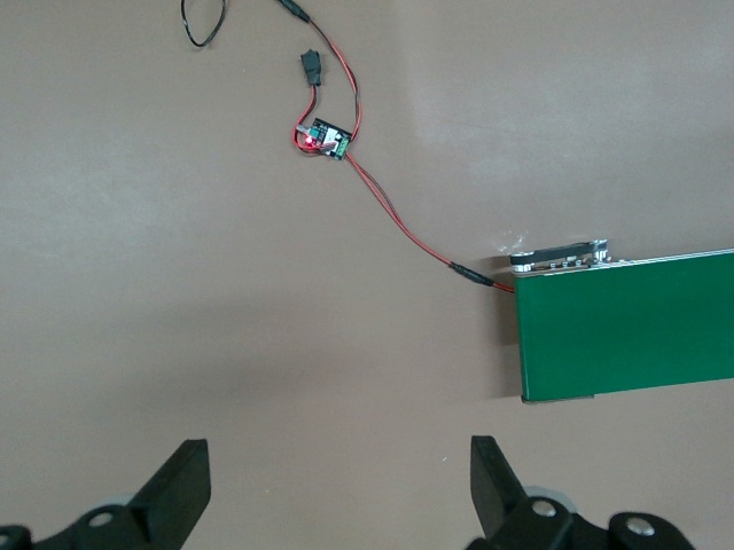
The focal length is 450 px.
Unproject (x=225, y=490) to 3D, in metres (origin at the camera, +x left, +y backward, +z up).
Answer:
(0.203, -0.617, -0.295)

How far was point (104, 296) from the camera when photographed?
1.898 feet

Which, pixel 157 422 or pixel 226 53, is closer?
pixel 226 53

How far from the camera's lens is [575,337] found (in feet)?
1.66

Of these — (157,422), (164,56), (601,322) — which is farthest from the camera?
(157,422)

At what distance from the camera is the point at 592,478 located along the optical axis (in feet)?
1.99

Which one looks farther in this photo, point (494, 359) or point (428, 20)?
point (494, 359)

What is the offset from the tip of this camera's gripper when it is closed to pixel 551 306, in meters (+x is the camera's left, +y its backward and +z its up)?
(-0.214, -0.338, 0.032)

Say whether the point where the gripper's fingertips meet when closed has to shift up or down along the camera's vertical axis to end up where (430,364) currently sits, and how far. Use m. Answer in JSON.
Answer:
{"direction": "down", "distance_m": 0.050}

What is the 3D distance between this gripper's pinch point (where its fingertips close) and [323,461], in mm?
485

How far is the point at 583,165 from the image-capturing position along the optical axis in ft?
1.79

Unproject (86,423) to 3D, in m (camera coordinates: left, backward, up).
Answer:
(0.391, -0.605, -0.197)

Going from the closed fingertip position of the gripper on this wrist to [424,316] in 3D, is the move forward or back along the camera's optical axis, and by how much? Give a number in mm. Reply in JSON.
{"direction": "forward", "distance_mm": 412}

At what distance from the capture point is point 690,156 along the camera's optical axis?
1.773 feet

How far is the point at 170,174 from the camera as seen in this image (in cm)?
55.4

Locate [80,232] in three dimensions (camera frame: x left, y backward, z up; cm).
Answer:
(37.3, -56.7, 6.2)

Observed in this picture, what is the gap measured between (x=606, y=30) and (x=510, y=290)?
12.90 inches

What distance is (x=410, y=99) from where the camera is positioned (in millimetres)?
536

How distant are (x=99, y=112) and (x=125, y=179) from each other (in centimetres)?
8.5

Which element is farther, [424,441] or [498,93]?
[424,441]

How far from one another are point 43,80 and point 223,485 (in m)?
0.57

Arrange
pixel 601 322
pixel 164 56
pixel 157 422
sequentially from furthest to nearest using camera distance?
pixel 157 422 → pixel 164 56 → pixel 601 322

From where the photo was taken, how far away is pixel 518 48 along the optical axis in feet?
1.72

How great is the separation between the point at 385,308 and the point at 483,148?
23.3 centimetres

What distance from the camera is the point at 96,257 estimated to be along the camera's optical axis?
1.874 feet

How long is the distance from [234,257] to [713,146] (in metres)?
0.61

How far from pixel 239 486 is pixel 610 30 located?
29.67 inches
